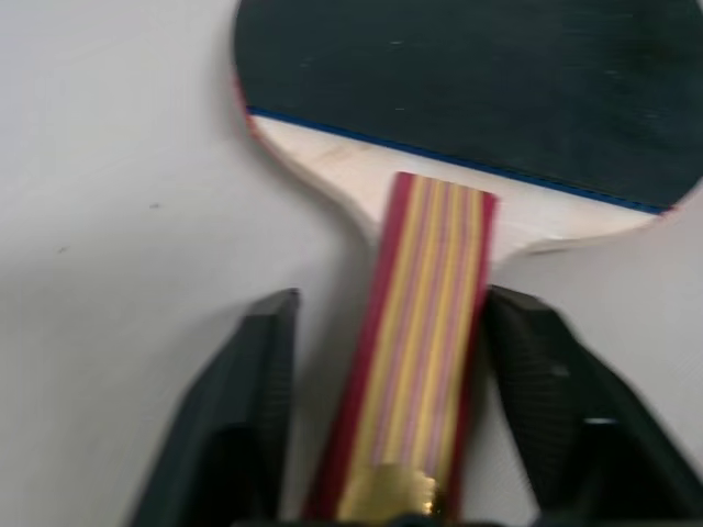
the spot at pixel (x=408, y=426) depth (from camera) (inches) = 3.2
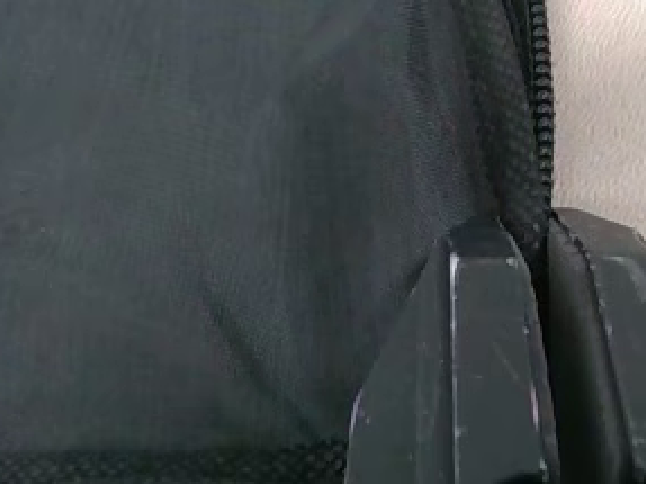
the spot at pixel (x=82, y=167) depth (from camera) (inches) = 5.4
